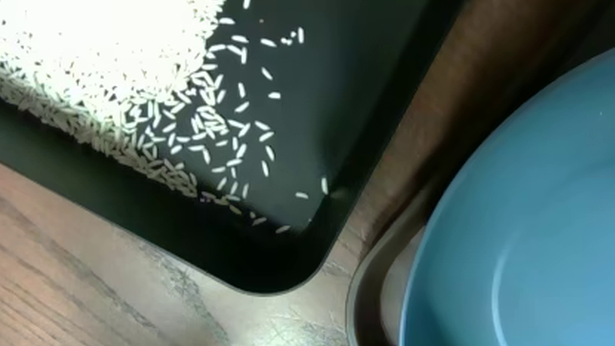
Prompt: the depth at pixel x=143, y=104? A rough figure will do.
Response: 21 cm

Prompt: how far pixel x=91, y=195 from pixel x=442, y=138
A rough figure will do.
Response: 14 cm

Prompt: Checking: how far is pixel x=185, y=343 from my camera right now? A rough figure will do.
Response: 22 cm

